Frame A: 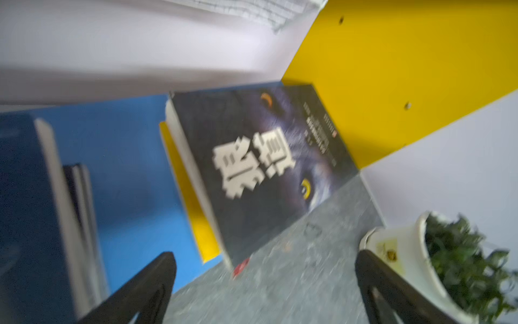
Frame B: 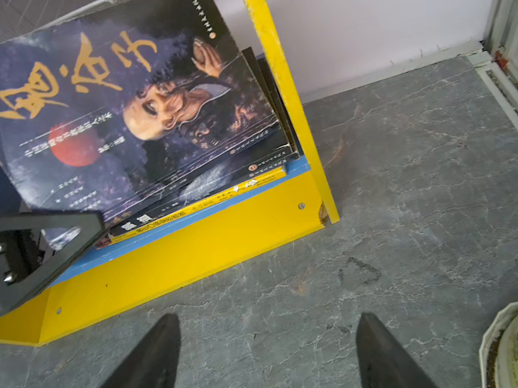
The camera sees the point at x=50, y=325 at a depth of 485 millimetres.
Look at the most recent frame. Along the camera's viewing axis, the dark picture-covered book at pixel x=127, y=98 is 222 millimetres out.
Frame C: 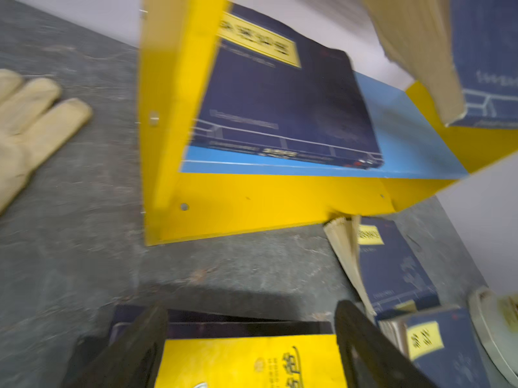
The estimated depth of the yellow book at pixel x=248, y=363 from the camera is 166 millimetres.
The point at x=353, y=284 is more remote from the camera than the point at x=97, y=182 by 91 millimetres.
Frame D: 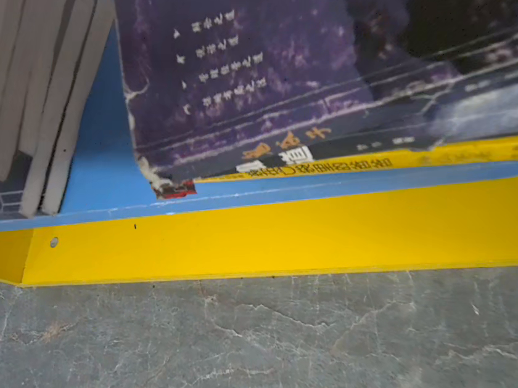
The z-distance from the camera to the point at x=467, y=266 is 261 millimetres.
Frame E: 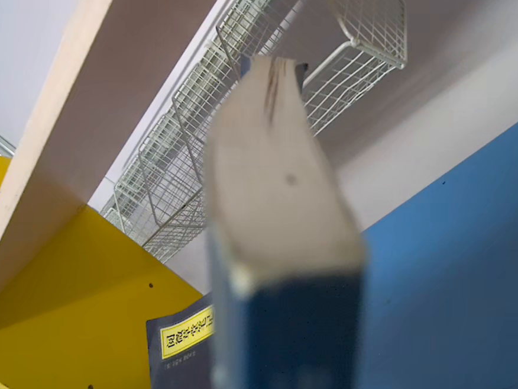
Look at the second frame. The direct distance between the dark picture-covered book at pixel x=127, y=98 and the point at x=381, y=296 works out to 323 millimetres.
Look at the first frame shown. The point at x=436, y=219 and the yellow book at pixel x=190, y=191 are 429 millimetres apart.
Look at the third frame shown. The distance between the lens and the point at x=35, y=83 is 240 millimetres.
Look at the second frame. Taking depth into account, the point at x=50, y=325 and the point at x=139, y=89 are 446 millimetres apart.
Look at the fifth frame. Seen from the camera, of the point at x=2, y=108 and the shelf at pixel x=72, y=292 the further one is the point at x=2, y=108.
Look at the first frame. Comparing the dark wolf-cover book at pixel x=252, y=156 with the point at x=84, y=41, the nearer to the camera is the dark wolf-cover book at pixel x=252, y=156.
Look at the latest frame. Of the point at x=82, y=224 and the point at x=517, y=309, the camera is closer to the point at x=517, y=309.
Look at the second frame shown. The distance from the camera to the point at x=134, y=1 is 205 millimetres.
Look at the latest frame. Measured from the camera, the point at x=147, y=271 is 519 millimetres away.
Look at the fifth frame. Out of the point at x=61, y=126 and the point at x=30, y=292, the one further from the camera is the point at x=30, y=292.
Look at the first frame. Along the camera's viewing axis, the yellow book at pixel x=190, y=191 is 186 millimetres out.
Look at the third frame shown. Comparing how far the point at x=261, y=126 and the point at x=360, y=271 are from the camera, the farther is the point at x=360, y=271.
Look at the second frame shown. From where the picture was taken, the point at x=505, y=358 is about 247 millimetres away.
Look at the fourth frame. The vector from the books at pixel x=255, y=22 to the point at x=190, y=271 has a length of 237 millimetres.
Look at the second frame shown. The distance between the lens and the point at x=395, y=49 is 476 millimetres.
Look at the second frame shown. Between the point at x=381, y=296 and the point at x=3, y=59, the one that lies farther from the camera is the point at x=381, y=296.
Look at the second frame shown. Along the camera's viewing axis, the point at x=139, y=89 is 222 millimetres out.
